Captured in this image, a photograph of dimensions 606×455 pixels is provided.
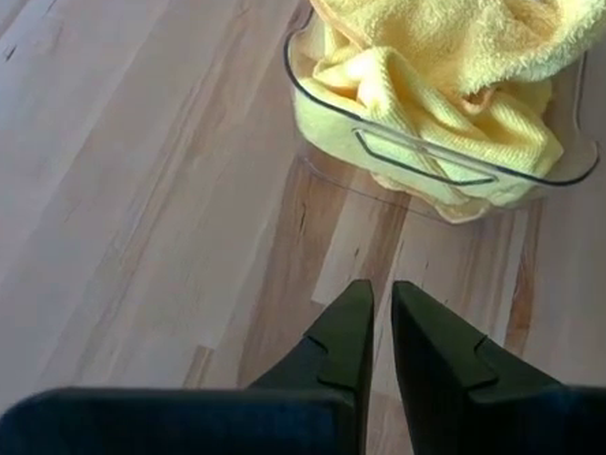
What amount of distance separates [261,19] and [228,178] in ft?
0.447

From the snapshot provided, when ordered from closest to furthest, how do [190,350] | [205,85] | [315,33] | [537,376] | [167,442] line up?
[167,442] < [537,376] < [315,33] < [190,350] < [205,85]

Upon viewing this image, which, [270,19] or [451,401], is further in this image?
[270,19]

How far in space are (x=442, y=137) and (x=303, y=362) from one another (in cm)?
16.3

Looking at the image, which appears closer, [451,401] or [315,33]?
[451,401]

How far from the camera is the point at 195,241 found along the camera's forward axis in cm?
29.6

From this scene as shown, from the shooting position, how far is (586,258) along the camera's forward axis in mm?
305

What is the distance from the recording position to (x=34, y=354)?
0.271m

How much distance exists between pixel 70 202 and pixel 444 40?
24.8 centimetres

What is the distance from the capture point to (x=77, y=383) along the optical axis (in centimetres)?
26.8

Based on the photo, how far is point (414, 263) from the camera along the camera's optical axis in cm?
29.9

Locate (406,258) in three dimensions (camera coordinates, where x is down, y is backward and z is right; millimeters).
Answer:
(22, -299, 71)

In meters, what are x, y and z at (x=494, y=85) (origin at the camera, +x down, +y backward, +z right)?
(-0.072, -0.215, 0.098)

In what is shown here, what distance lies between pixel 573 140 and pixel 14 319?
410 millimetres

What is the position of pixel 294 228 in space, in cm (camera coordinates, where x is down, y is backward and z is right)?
(0.1, -30.1, -0.5)

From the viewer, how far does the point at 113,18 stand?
0.341m

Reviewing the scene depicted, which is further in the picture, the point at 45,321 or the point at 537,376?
the point at 45,321

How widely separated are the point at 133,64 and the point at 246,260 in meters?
0.167

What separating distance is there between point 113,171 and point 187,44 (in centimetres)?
11.2

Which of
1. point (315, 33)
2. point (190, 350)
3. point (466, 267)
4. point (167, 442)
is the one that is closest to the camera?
point (167, 442)

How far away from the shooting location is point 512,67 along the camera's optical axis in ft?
0.677

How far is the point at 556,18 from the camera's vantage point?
0.721 feet

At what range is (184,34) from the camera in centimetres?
34.1
